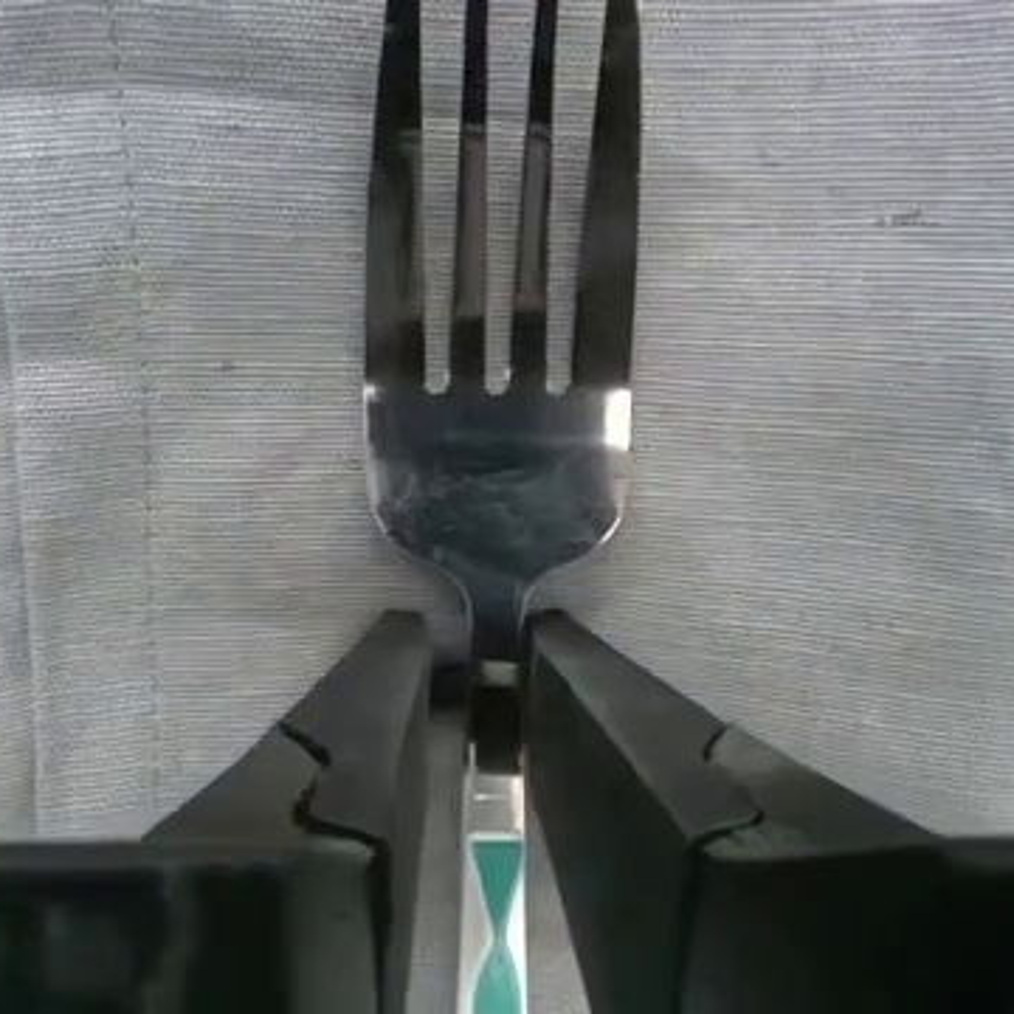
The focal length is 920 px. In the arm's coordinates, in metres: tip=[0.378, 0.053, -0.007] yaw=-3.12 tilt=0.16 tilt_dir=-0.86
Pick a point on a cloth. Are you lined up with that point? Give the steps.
Cloth: pixel (863, 423)
Where the gripper would land: (493, 665)
Error right in the image ≈ 0.042 m
Error up in the image ≈ 0.029 m
Image right, in the arm's axes = (cos(yaw), sin(yaw)) = (cos(-3.12), sin(-3.12)) = (-1.000, -0.022)
Image up, in the arm's axes = (-sin(yaw), cos(yaw)) = (0.022, -1.000)
Move = error right × image right + error up × image up = 0.042 × (-1.000, -0.022) + 0.029 × (0.022, -1.000) = (-0.041, -0.030) m
New position = tip + move = (0.378, 0.053) + (-0.041, -0.030) = (0.337, 0.023) m
Distance to move = √((-0.041)² + (-0.030)²) = 0.051 m
Lined up (within 0.02 m)? 0.051 ≥ 0.02, so no
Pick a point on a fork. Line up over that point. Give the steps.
Fork: pixel (494, 466)
Where the gripper would land: (493, 665)
Error right in the image ≈ 0.000 m
Error up in the image ≈ 0.025 m
Image right, in the arm's axes = (cos(yaw), sin(yaw)) = (cos(-3.12), sin(-3.12)) = (-1.000, -0.022)
Image up, in the arm's axes = (-sin(yaw), cos(yaw)) = (0.022, -1.000)
Move = error right × image right + error up × image up = 0.000 × (-1.000, -0.022) + 0.025 × (0.022, -1.000) = (0.001, -0.025) m
New position = tip + move = (0.378, 0.053) + (0.001, -0.025) = (0.379, 0.028) m
Distance to move = √(0.001² + (-0.025)²) = 0.025 m
Lined up before the move (within 0.02 m)? 0.025 ≥ 0.02, so no
